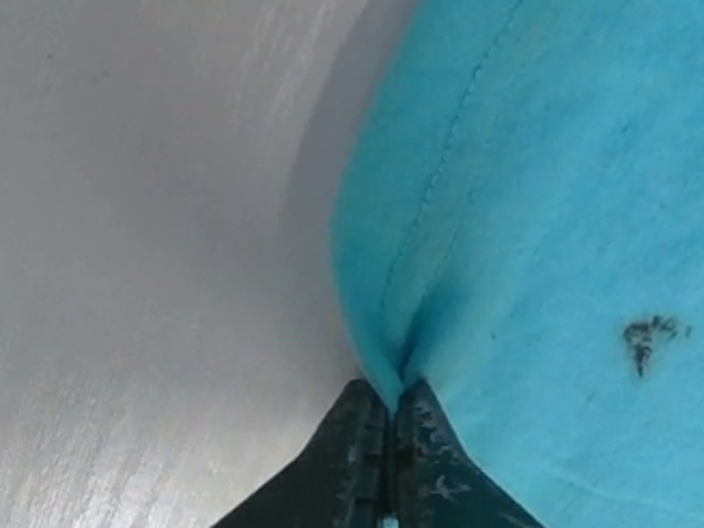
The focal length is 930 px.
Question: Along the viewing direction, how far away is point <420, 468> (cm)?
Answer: I'd say 10.3 centimeters.

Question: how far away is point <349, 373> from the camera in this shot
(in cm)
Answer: Point <349, 373> sits about 14.9 centimeters away.

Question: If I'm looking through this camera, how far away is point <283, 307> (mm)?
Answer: I'd say 141 millimeters.

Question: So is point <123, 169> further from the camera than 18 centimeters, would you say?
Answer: no

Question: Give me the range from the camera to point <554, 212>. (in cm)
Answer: I'd estimate 14.0 centimeters.

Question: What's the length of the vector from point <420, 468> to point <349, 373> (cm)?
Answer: Around 4.6 centimeters, point to point.

